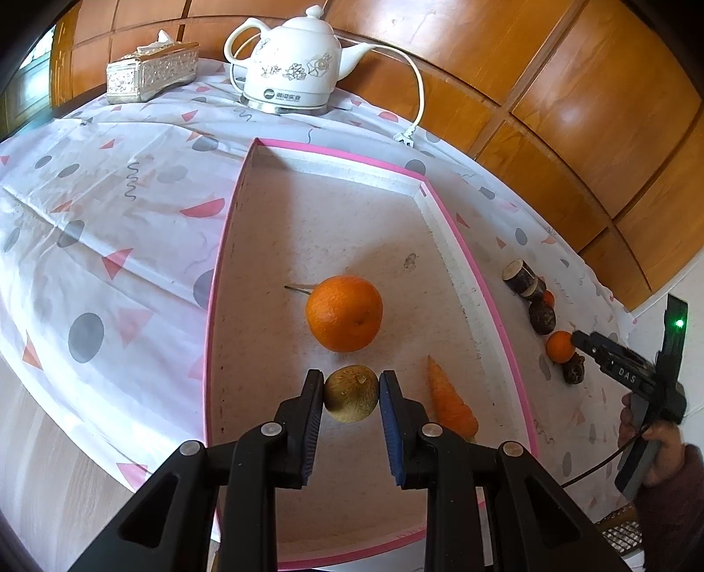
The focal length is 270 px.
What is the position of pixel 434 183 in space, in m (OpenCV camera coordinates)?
(0.117, -0.170, 0.334)

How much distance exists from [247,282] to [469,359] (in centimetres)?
16.6

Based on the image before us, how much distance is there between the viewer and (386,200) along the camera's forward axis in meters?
0.26

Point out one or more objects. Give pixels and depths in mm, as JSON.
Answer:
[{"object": "white patterned tablecloth", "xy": [132, 229], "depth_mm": 147}, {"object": "brownish round fruit", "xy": [351, 393], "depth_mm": 113}, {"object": "pink-rimmed tray", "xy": [458, 246], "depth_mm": 224}]

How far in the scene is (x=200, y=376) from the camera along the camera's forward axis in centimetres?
12.2

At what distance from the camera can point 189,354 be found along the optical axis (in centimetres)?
12.4

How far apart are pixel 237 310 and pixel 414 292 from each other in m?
0.13

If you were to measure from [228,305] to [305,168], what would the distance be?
6.60 inches

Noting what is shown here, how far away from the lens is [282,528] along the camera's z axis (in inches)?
3.69

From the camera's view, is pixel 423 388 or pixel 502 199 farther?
pixel 502 199

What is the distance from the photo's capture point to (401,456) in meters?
0.07

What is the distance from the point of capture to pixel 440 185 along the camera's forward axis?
0.34 meters

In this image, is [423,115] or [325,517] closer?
[325,517]

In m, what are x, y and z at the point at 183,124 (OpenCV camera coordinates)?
(-0.212, -0.231, 0.237)

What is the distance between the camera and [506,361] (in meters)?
0.17

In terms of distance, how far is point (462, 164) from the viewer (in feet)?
1.42

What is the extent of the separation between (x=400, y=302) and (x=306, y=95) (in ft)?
1.15

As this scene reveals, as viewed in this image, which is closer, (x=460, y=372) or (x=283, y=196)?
(x=460, y=372)
